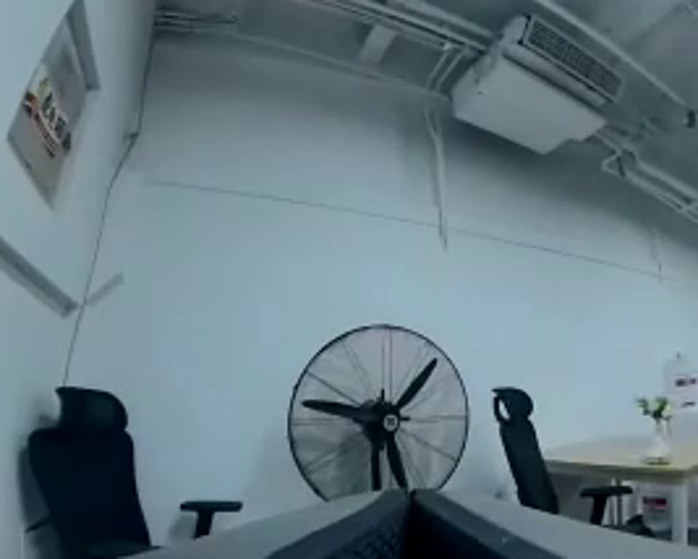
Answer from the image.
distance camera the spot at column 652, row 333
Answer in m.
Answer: 2.99 metres
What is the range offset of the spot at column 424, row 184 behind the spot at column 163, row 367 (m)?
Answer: 0.83 metres
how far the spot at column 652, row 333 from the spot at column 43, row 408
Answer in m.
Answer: 4.29 metres
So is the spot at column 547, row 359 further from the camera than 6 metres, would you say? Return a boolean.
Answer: false
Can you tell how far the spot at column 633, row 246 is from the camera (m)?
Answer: 3.23 metres
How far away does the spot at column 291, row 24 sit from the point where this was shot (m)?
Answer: 2.26 metres
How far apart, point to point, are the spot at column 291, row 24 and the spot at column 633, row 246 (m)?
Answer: 3.53 metres
